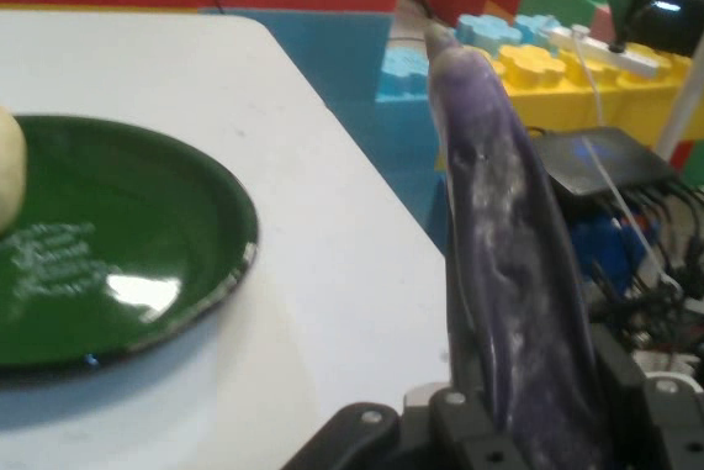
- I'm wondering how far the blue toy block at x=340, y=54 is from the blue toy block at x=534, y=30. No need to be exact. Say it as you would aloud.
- five hundred ninety millimetres
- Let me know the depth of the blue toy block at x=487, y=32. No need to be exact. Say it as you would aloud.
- one thousand four hundred eighty-seven millimetres
